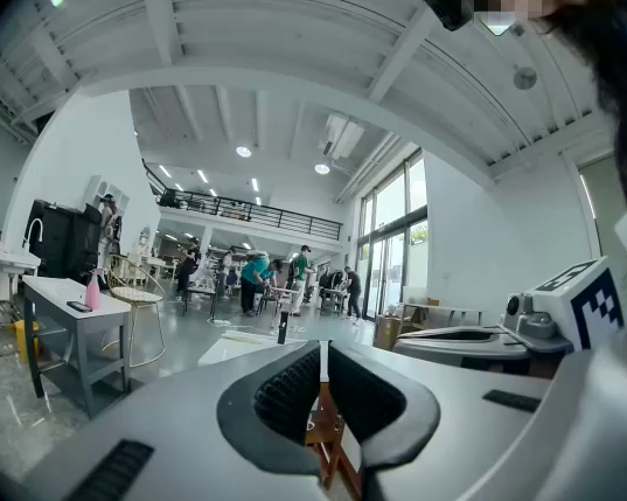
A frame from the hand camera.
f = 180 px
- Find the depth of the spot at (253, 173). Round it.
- 6.7 m
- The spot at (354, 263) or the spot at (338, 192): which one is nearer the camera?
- the spot at (354, 263)
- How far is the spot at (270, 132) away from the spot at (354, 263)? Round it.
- 5.4 m
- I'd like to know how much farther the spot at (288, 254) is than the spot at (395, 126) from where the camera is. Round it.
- 5.9 m
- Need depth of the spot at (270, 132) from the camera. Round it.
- 5.5 m
